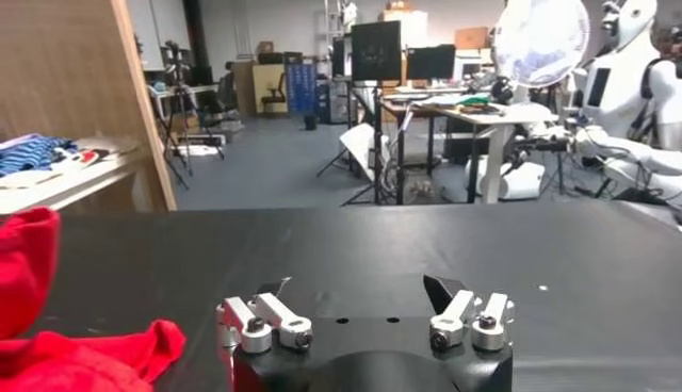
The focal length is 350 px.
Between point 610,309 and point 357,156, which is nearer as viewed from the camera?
point 610,309

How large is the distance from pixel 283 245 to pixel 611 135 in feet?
5.543

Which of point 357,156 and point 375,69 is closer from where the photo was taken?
point 375,69

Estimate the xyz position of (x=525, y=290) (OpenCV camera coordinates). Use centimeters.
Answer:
(19.7, 9.5, 37.6)

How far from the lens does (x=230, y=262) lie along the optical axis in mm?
452

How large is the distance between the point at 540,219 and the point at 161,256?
1.804ft

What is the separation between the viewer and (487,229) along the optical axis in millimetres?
509

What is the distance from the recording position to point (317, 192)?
3112mm

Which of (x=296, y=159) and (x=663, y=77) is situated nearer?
(x=663, y=77)

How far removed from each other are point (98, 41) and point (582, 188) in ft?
10.514

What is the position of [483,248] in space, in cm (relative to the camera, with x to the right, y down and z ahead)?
(18.4, 6.1, 45.9)

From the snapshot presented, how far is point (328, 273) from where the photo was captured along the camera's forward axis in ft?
1.378

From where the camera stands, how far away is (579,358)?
11.39 inches

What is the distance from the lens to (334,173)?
142.14 inches

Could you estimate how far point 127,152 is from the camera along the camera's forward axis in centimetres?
109.9

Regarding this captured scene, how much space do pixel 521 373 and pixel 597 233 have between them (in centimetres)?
30.7

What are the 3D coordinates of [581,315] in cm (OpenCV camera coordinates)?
(23.1, 11.0, 33.6)

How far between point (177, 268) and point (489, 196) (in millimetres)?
1515

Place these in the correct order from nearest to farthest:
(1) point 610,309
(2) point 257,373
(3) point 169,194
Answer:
(2) point 257,373
(1) point 610,309
(3) point 169,194

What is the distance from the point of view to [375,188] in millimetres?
2375

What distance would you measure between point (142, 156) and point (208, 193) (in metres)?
2.103

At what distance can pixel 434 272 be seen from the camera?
1.358 feet

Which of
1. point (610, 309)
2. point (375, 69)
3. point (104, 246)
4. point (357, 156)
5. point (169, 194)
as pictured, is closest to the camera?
point (610, 309)
